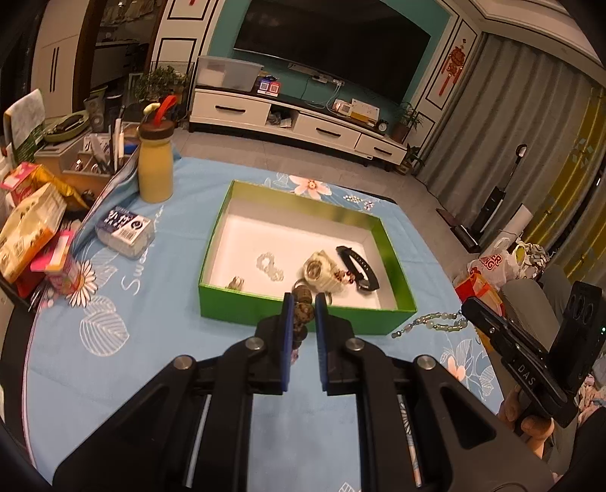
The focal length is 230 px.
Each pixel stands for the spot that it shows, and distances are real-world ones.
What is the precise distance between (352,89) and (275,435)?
2378mm

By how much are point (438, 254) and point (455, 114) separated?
1857 mm

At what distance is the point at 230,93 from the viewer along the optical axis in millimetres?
1392

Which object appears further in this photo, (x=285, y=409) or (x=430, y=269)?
(x=430, y=269)

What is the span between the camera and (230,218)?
39.2 centimetres

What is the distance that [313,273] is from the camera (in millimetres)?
334

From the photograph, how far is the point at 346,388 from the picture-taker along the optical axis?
0.064 m

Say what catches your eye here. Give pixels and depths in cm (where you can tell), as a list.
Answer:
- small printed box (125, 227): 26.0 cm
- dark brown bead bracelet (302, 310)
- black band (358, 267)
- cream watch (320, 271): 32.8 cm
- open green box (242, 312): 24.5 cm
- clear bead bracelet (270, 265)

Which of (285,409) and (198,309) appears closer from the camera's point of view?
(285,409)

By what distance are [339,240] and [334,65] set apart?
75.70 inches

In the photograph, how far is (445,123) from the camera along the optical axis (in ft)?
7.105

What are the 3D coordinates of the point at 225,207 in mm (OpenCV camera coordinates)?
(-115, -49, 330)

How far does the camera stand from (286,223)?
41.9cm

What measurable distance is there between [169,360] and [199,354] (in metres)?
0.037

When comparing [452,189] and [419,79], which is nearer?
[419,79]

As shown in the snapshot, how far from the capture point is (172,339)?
22.0cm

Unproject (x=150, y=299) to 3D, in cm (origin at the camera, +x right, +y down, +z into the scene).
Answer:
(-19.2, 7.5, 24.2)

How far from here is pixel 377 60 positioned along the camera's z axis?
1593 millimetres
